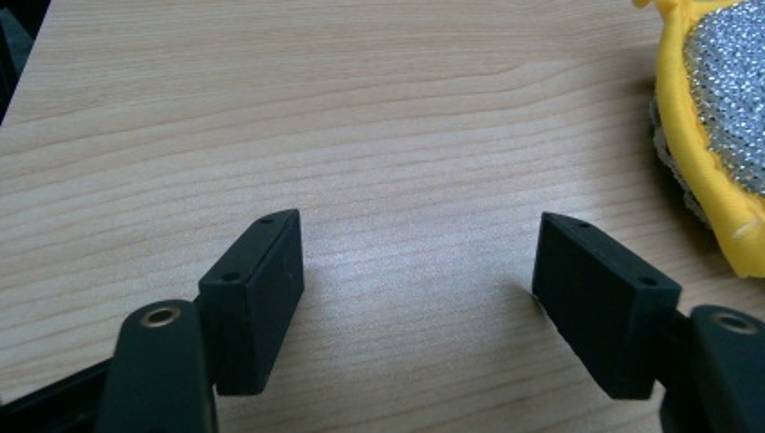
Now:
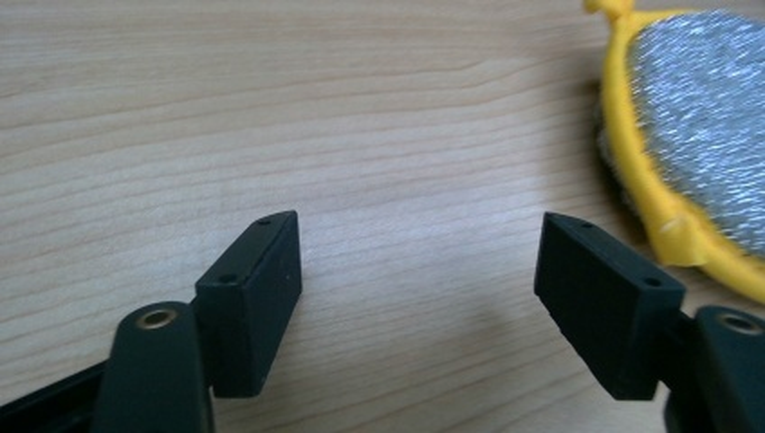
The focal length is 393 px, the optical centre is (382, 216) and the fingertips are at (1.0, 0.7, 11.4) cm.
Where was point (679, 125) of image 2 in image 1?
[751, 117]
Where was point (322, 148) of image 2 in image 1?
[354, 154]
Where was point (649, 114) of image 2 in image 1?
[714, 106]
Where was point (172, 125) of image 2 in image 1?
[212, 134]
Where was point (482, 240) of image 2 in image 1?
[521, 247]
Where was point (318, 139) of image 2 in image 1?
[351, 145]
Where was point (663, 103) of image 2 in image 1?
[730, 94]
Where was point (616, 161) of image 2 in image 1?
[675, 159]
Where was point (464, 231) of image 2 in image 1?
[502, 237]
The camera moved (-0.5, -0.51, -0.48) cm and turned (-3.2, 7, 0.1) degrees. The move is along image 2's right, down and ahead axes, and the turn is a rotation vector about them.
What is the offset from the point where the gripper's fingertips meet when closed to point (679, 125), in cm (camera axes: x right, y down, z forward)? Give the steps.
Match in image 1: (751, 117)
Lens distortion: small
With the camera's turn undone = (751, 117) rotated by (3.2, -7, -0.1) degrees = (674, 104)
Parallax in y = 104 - 125 = -21 px
Pixels from centre = 104 - 216 = -112 px
Depth = (focal length * move down - pixels from centre * move ahead) / parallax = (393 * (-0.51) - (-112) * (-0.48)) / (-21) = (-200.43 - 53.76) / (-21) = -254.19 / (-21) = 12.1 cm
Right of the camera = (x - centre x) * depth / focal length = (679 - 382) * 12.1 / 393 = 9.1 cm
Down from the camera = (y - centre y) * depth / focal length = (125 - 216) * 12.1 / 393 = -2.8 cm
From the fingertips = (right, down, depth) - fingertips = (9.1, -2.8, 12.1) - (1.0, 0.7, 11.4) = (8.1, -3.5, 0.7) cm
Between the fingers? no
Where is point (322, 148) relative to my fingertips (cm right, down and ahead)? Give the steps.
Match in image 1: (354, 154)
Lens distortion: small
With the camera's turn undone = (354, 154) rotated by (3.2, -7, -0.1) degrees = (304, 130)
Parallax in x = 304 - 322 = -18 px
Pixels from centre = 304 - 382 = -78 px
Depth = (focal length * move right - pixels from centre * move ahead) / parallax = (393 * (-0.5) - (-78) * (-0.48)) / (-18) = (-196.5 - 37.44) / (-18) = -233.94 / (-18) = 13.0 cm
Right of the camera = (x - centre x) * depth / focal length = (322 - 382) * 13.0 / 393 = -2.0 cm
Down from the camera = (y - centre y) * depth / focal length = (148 - 216) * 13.0 / 393 = -2.2 cm
From the fingertips = (right, down, depth) - fingertips = (-2.0, -2.2, 13.0) - (1.0, 0.7, 11.4) = (-3.0, -2.9, 1.6) cm
Between the fingers? no
